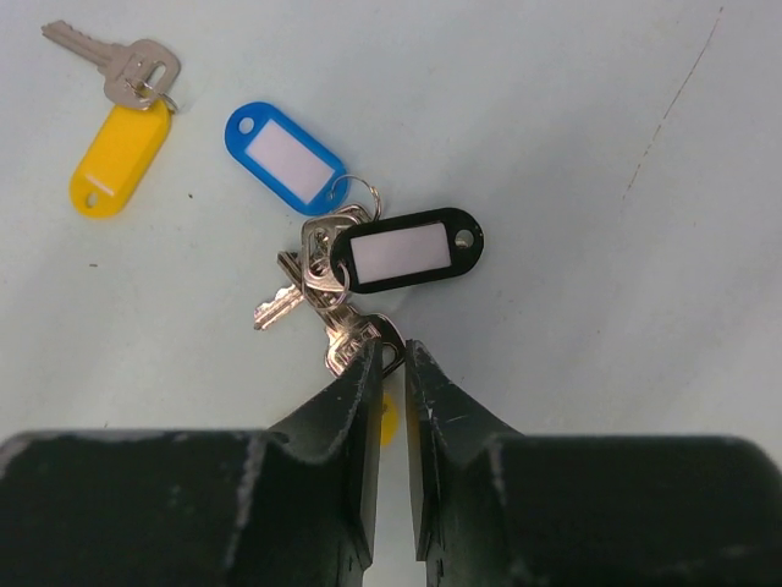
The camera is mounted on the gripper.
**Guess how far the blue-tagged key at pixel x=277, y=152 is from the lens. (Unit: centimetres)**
Estimated at 15.8 centimetres.

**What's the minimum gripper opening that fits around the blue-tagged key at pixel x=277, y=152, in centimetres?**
2.2 centimetres wide.

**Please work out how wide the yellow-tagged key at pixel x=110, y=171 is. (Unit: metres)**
About 0.021 metres across.

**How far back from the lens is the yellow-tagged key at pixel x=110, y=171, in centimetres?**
16.3 centimetres or so.

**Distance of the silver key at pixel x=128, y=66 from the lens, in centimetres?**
That's 16.4 centimetres.

